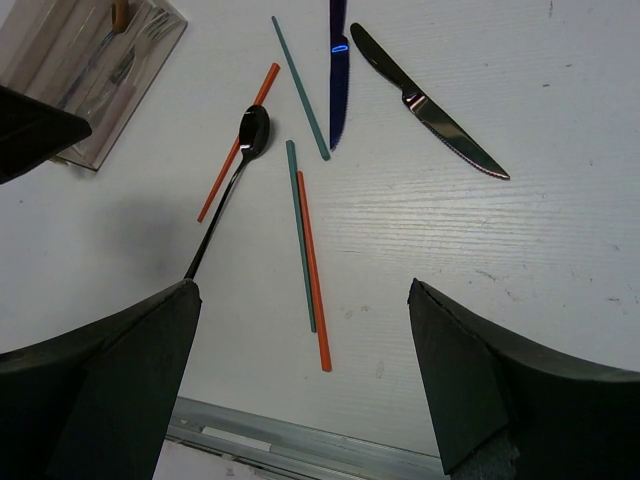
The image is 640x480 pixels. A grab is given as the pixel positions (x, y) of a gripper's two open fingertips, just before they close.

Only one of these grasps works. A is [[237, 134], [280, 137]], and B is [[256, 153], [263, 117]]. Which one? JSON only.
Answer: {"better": "A", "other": "too_narrow"}

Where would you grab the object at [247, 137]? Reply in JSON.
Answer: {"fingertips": [[253, 165], [266, 105]]}

